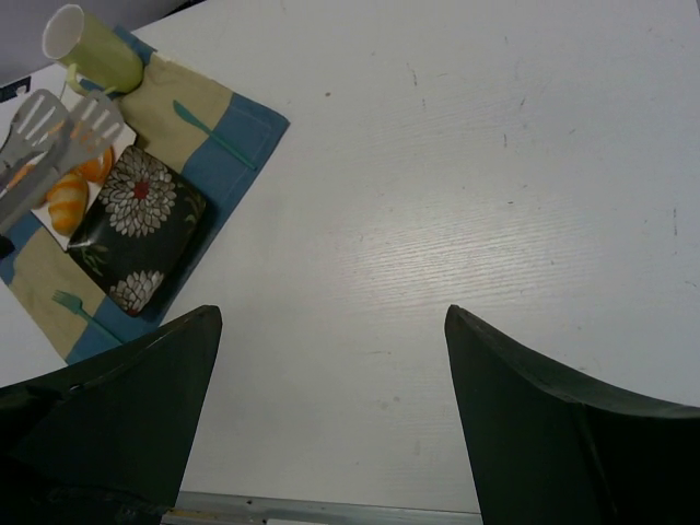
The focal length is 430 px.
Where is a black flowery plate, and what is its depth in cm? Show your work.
Location: (129, 241)
Endpoints: (100, 288), (171, 171)
Size in the image = sqrt((171 - 100)^2 + (288 - 171)^2) = 137 px
Real size ≈ 19.4 cm
Depth = focal length * real size / size in the image = 430 * 19.4 / 137 = 60.9 cm
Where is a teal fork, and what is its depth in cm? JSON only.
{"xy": [67, 300], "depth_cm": 65.0}
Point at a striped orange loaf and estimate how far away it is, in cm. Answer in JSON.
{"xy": [67, 197], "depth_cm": 63.3}
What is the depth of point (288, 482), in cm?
47.7
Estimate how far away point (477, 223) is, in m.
0.448
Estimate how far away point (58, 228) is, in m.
0.634
